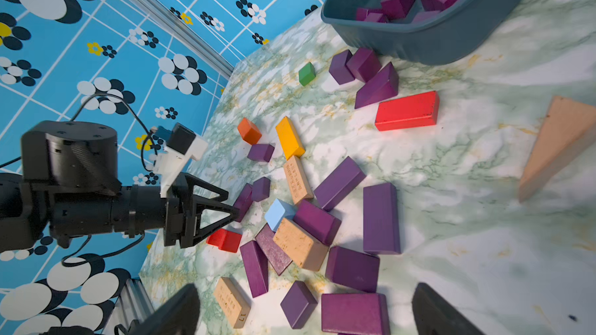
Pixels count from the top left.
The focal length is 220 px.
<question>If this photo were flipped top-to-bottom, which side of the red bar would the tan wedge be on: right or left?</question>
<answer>right</answer>
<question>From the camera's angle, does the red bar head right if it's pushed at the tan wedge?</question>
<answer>yes</answer>
